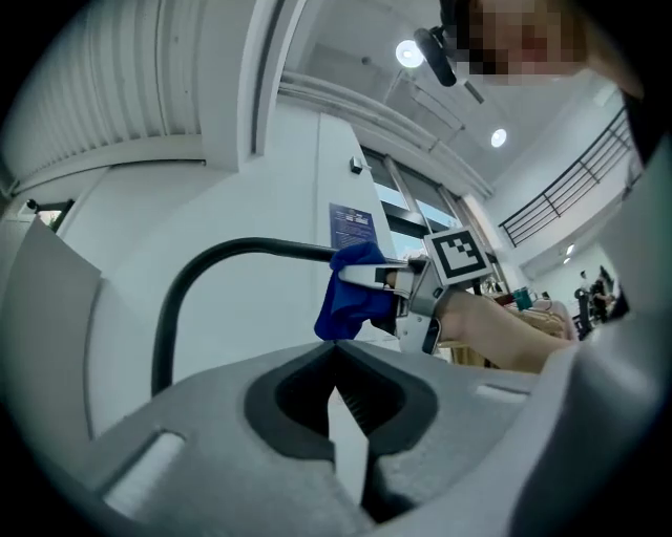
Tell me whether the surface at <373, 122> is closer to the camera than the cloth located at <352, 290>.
no
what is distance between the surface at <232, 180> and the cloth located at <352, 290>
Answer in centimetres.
101.5 centimetres
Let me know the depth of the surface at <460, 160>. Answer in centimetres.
280.8 centimetres
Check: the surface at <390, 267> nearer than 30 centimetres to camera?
yes
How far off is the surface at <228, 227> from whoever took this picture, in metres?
0.659 metres
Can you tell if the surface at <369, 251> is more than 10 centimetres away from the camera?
yes
